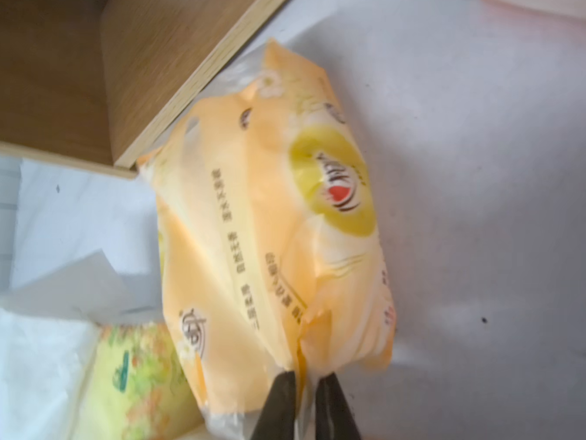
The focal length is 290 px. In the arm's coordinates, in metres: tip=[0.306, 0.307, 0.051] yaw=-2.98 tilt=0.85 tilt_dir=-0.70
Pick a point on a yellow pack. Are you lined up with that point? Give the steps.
Yellow pack: pixel (277, 298)
Going straight down, the gripper lands at: (357, 361)
Gap right in the image: about -0.003 m
Gap up in the image: about 0.028 m
Image right, in the arm's axes = (cos(yaw), sin(yaw)) = (cos(-2.98), sin(-2.98)) = (-0.987, -0.161)
Image up, in the arm's axes = (-sin(yaw), cos(yaw)) = (0.161, -0.987)
Move = gap right * image right + gap up * image up = -0.003 * (-0.987, -0.161) + 0.028 * (0.161, -0.987) = (0.007, -0.027) m
Goal = tip + move = (0.306, 0.307) + (0.007, -0.027) = (0.313, 0.280) m
Length of the move = sqrt(0.007^2 + (-0.027)^2) = 0.028 m
Lined up (within 0.02 m)? 0.028 >= 0.02, so no
